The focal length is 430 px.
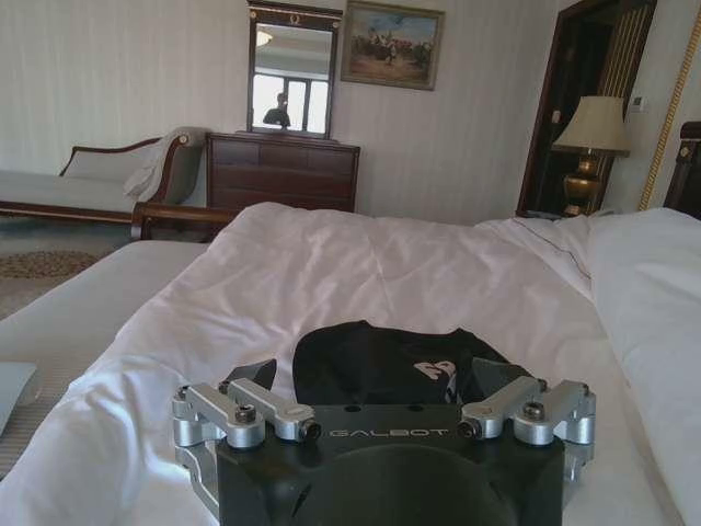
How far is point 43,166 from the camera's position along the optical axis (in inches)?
142.04

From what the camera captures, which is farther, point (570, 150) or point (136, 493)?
point (570, 150)

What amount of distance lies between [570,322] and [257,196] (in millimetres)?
2774

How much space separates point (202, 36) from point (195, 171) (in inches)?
41.82

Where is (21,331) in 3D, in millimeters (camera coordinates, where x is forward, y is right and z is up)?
(989, -764, -145)

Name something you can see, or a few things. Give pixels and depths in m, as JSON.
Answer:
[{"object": "shirt", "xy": [372, 356], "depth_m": 0.611}]

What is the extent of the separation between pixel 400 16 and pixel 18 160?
11.066 feet

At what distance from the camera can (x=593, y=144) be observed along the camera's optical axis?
2.463m

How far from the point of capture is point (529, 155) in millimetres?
3753

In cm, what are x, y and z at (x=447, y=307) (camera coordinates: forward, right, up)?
(94.0, 20.7, -8.4)

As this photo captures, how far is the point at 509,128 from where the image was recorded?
3.782 m

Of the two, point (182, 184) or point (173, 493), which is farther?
point (182, 184)

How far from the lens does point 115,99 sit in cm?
349.5

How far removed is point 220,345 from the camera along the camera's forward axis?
26.89 inches

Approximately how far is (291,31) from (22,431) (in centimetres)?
344.0

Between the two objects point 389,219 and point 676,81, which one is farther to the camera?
point 676,81

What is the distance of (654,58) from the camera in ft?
7.977

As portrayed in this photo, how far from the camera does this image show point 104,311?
113.1cm
